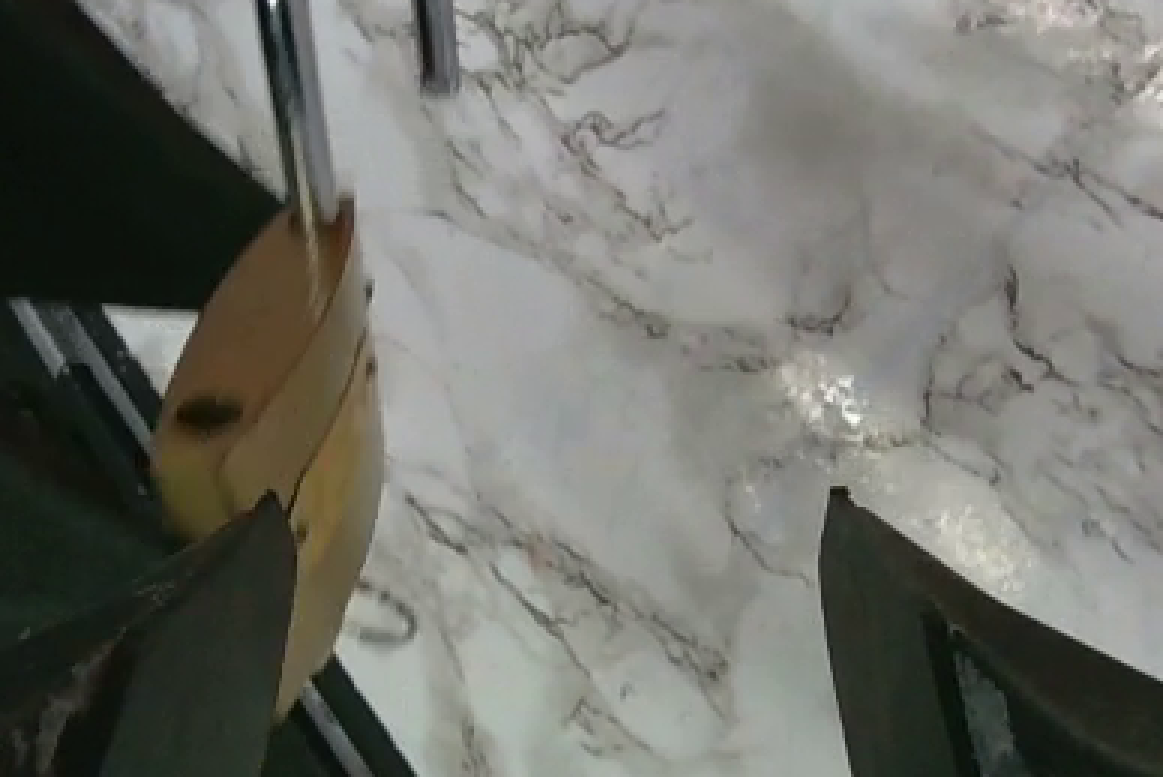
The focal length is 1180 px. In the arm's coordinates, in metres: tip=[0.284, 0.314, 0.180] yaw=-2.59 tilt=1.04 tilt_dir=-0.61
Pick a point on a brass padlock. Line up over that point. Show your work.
Brass padlock: pixel (271, 406)
Spot straight below the gripper: (960, 483)
Offset right in the image ≈ -0.028 m
Offset up in the image ≈ 0.017 m
Image right, in the arm's axes = (cos(yaw), sin(yaw)) = (cos(-2.59), sin(-2.59)) = (-0.852, -0.524)
Image up, in the arm's axes = (-sin(yaw), cos(yaw)) = (0.524, -0.852)
Move = offset right × image right + offset up × image up = -0.028 × (-0.852, -0.524) + 0.017 × (0.524, -0.852) = (0.033, 0.000) m
Goal = tip + move = (0.284, 0.314) + (0.033, 0.000) = (0.317, 0.314) m
Distance to move = √(0.033² + 0.000²) = 0.033 m
Lined up before moving (within 0.02 m)? 0.033 ≥ 0.02, so no
